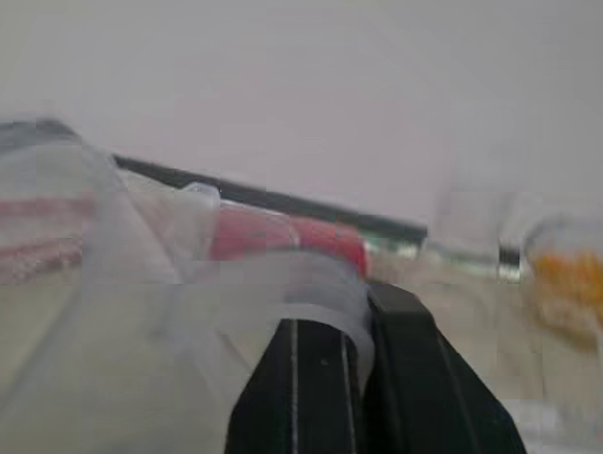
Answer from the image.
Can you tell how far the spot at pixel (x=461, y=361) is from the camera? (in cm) roughly 7.4 cm
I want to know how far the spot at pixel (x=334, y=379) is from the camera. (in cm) roughly 6.7 cm
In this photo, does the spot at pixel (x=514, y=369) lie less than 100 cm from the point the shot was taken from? yes
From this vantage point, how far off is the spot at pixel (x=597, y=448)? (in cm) roughly 37.9 cm
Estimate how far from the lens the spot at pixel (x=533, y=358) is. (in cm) roughly 48.4 cm
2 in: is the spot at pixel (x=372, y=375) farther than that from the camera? yes
